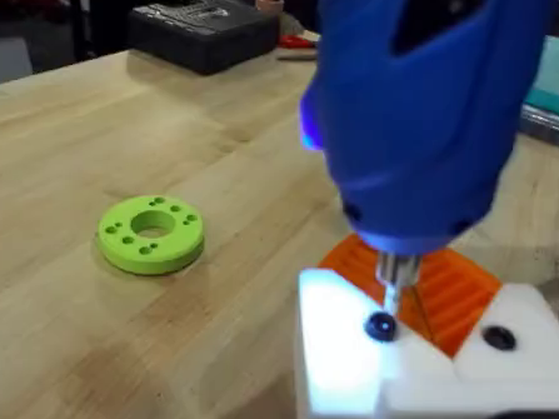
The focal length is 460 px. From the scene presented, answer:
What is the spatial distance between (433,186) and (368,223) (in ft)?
0.073

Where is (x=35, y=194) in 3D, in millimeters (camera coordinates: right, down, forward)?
(-233, -14, 436)

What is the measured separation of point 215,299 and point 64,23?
3.544 meters

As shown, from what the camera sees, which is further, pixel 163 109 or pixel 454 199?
pixel 163 109

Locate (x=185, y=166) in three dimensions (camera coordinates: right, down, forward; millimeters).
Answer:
(-105, -48, 513)

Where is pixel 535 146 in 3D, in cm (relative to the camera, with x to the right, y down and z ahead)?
(39.7, -9.7, 70.9)

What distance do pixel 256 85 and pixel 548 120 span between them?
18.24 inches

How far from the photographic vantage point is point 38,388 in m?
0.285

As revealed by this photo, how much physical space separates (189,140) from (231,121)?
0.081 metres

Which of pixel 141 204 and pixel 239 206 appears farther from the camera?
pixel 239 206

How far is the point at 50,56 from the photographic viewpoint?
2.793 m

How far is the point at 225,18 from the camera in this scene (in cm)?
77.9

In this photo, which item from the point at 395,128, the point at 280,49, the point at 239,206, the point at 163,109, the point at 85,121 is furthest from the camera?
the point at 280,49

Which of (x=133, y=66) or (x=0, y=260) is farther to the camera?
(x=133, y=66)

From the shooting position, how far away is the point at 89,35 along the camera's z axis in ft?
9.041

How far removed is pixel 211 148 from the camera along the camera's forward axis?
1.820 ft

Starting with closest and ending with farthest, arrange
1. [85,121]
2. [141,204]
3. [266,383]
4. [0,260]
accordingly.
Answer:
1. [266,383]
2. [0,260]
3. [141,204]
4. [85,121]

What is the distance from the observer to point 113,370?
0.303 meters

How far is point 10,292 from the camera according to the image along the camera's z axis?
13.42 inches

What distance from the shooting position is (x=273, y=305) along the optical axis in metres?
0.370

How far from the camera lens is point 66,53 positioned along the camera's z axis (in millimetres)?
2859

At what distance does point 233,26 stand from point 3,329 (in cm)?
59.0

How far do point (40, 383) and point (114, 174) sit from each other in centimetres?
24.4
